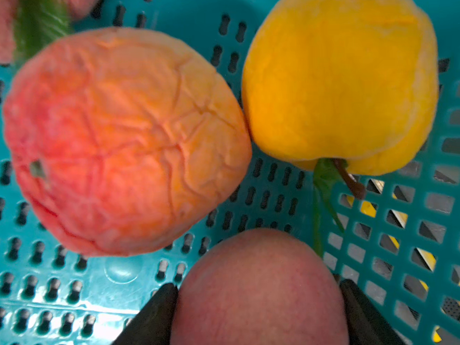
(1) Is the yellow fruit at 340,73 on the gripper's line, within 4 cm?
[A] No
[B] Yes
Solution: [A]
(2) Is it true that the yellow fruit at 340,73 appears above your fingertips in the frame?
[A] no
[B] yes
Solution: [B]
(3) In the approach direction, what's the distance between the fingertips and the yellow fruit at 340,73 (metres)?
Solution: 0.009 m
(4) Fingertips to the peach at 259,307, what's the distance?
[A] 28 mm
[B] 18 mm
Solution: [A]
